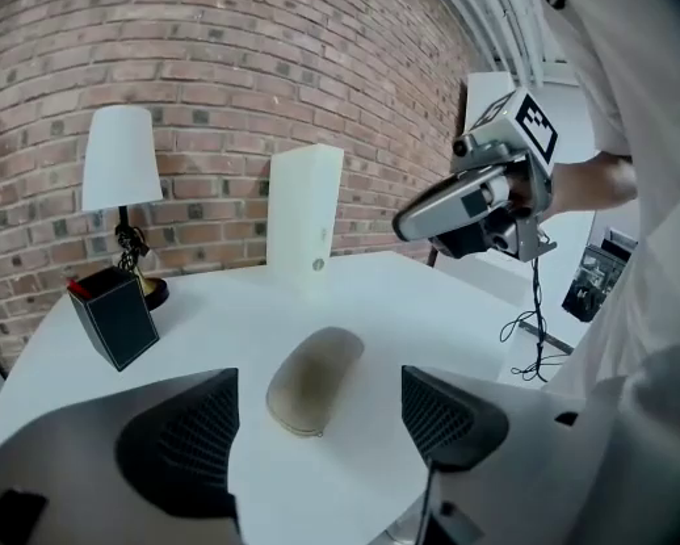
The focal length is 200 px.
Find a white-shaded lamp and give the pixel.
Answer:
(122, 179)

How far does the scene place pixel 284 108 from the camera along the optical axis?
1.471ft

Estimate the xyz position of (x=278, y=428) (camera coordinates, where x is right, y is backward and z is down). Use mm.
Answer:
(-67, -182, 176)

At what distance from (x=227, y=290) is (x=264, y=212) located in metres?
0.254

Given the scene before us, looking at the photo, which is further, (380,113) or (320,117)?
(380,113)

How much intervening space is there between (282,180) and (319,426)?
1.562 feet

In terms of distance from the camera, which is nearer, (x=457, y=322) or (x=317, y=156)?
(x=317, y=156)

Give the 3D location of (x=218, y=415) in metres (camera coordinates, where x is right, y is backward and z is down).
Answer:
(-0.050, -0.063, 0.060)

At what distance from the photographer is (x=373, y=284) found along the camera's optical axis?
1.890 feet

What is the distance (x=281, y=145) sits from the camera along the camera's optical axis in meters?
0.492

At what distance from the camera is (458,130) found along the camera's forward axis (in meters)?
1.050

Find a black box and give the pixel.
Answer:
(114, 317)

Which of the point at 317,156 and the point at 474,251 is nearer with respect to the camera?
the point at 474,251

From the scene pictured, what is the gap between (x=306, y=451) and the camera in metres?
0.165

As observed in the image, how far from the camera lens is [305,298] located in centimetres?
43.9

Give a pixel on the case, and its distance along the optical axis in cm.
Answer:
[314,380], 20.3 cm

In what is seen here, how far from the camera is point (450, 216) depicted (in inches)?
5.95

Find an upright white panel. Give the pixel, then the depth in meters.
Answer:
[303, 210], 0.384 meters

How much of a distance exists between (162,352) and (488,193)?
455 mm

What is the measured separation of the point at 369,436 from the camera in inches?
7.46

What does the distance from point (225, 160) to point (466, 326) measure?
0.727 metres
